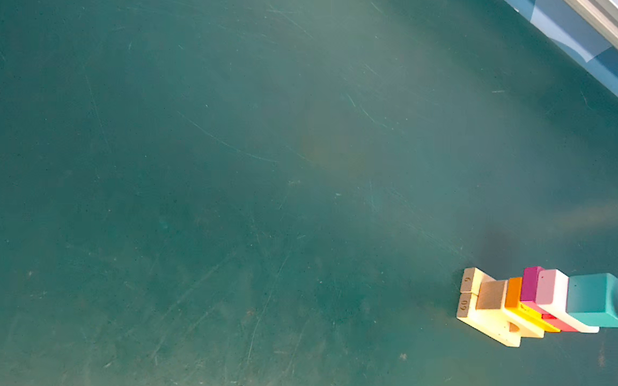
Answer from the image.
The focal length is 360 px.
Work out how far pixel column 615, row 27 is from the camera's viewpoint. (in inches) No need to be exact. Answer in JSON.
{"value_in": 19}
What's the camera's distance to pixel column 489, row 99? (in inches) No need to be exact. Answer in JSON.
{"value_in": 17}
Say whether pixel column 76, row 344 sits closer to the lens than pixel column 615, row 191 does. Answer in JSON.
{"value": true}
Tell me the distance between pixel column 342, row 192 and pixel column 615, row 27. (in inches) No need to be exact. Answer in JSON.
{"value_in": 17}
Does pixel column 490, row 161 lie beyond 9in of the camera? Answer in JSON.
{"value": true}
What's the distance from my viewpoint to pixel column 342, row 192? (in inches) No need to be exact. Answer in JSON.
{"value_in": 13}
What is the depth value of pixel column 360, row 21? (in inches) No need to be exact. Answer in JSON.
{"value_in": 15}
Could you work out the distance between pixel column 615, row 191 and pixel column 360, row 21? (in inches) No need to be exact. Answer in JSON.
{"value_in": 17}
